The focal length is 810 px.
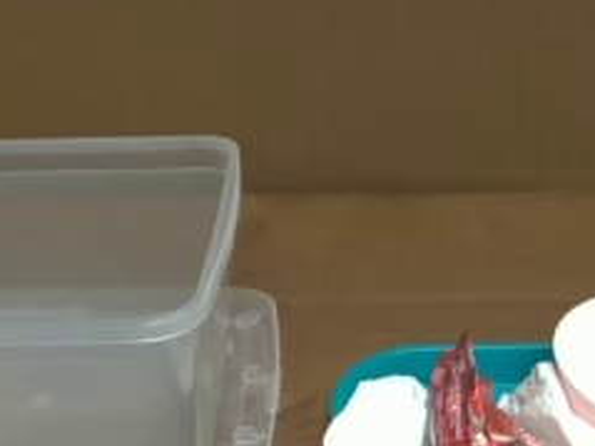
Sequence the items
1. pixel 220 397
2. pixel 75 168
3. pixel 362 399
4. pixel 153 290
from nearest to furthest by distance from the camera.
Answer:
pixel 362 399 → pixel 220 397 → pixel 75 168 → pixel 153 290

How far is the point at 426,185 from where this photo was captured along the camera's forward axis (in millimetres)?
621

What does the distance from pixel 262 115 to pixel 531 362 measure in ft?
0.97

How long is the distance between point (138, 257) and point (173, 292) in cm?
2.8

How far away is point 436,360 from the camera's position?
390mm

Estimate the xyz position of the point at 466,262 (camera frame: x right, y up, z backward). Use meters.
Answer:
(0.108, -0.026, -0.515)

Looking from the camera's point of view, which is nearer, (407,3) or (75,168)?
(75,168)

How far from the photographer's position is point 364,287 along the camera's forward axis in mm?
492

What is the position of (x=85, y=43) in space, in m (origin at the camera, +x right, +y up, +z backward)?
(-0.151, 0.127, -0.593)

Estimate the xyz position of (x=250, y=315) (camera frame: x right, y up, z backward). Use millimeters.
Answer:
(-26, -52, -450)

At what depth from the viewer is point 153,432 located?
29.5 cm

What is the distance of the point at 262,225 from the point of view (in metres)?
0.57

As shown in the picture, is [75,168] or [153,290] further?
[153,290]

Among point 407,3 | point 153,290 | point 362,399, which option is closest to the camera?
point 362,399

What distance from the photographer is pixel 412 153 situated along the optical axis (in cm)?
61.1

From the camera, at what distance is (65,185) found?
0.42 meters

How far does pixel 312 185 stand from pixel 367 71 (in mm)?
97

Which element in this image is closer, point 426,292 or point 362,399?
point 362,399

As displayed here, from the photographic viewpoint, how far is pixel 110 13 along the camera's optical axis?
581 millimetres

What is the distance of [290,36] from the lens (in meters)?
0.58

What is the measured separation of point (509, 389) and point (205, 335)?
0.17 m

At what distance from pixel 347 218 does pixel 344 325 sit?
0.468 feet

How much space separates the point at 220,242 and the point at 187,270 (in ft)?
0.46
